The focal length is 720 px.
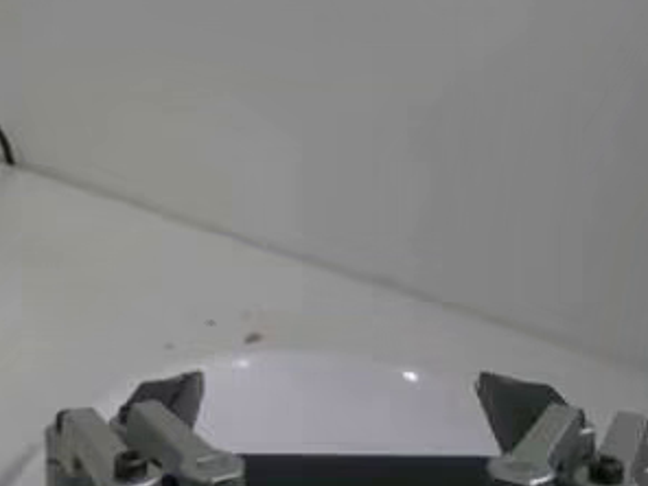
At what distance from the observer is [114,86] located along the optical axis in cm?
59.6

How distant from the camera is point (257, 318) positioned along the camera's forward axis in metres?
0.491

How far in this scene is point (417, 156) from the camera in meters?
0.548

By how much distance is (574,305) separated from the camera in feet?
1.809

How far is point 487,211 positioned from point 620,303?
12.0 centimetres

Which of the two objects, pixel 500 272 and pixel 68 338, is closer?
pixel 68 338

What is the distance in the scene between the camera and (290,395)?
38.6 centimetres

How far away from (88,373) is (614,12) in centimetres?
40.7

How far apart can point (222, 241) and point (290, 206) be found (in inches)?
2.54

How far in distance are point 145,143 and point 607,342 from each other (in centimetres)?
40.5

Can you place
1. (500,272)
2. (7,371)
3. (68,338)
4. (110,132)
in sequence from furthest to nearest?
(110,132), (500,272), (68,338), (7,371)

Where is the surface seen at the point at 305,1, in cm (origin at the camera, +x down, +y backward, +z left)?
(-18.3, -53.5, 1.4)

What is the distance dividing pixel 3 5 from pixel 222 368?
0.414 meters

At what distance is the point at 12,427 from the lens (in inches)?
13.10

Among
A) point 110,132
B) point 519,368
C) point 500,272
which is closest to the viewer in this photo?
point 519,368

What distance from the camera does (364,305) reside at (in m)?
0.551

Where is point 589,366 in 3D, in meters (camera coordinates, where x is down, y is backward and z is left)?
(0.092, -0.544, -0.199)

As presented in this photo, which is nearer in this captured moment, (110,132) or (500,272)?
(500,272)

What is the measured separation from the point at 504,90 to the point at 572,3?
73mm

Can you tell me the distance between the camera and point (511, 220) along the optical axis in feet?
1.785

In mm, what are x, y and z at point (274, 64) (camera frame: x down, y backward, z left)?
(-139, -555, 39)

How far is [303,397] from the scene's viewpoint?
388 mm

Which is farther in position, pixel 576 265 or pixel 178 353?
pixel 576 265
